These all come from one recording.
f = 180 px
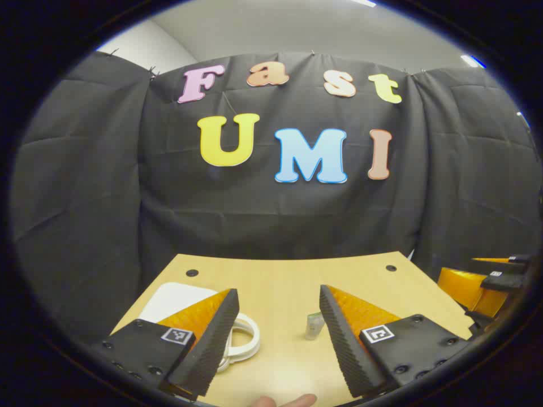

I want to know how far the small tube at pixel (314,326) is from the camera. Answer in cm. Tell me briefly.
Around 34.1 cm.

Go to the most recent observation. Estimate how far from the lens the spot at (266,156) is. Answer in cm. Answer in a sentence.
I'd estimate 103.8 cm.

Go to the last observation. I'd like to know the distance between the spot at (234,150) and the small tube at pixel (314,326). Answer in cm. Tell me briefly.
105.0 cm

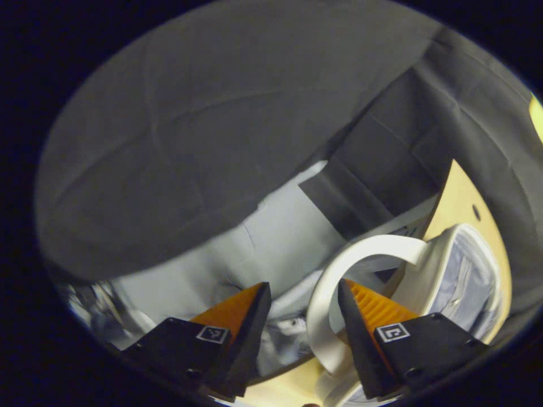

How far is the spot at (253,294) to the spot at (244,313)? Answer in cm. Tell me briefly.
Roughly 3.0 cm in a straight line.

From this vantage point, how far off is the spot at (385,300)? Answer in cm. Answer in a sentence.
The camera is 8.8 cm from the spot at (385,300).

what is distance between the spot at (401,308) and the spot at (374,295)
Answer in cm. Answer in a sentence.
I'd say 2.9 cm.

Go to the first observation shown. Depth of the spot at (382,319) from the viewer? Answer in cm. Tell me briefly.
Roughly 7.5 cm from the viewpoint.

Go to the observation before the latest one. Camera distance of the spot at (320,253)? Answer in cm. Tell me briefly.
Estimated at 107.7 cm.

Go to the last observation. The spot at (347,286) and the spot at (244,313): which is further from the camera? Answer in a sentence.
The more distant is the spot at (347,286).

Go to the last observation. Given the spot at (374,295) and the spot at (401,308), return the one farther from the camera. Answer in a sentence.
The spot at (374,295) is further away.

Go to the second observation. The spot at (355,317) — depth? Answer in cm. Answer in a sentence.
The spot at (355,317) sits about 8.1 cm away.

